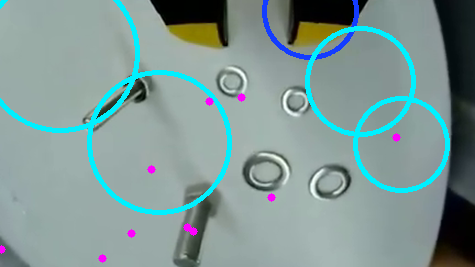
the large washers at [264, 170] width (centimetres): 3.6
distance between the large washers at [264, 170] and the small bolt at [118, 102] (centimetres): 11.5
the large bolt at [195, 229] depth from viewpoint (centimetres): 15.4
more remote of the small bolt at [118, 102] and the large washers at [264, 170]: large washers
